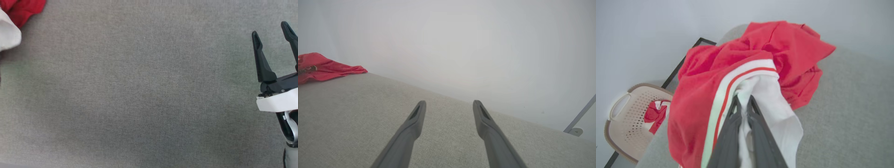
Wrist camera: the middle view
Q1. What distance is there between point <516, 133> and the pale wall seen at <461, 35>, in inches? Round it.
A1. 13 in

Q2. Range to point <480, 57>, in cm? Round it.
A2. 42 cm

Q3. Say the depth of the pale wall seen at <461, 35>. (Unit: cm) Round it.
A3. 41 cm

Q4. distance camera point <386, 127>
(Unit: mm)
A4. 237 mm

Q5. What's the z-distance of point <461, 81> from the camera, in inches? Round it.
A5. 19 in

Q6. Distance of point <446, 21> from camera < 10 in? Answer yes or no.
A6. no

